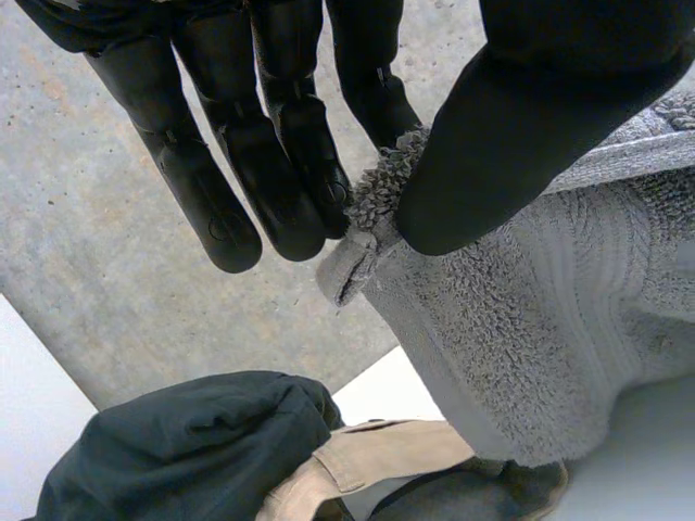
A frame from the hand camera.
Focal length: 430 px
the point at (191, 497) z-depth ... 9.5 inches
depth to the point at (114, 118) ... 23.6 inches
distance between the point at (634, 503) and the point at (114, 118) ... 27.6 inches
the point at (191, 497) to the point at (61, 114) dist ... 22.8 inches
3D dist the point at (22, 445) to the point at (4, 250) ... 10.3 inches
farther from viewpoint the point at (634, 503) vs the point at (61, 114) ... the point at (61, 114)
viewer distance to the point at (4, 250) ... 23.1 inches
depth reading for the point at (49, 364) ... 23.0 inches
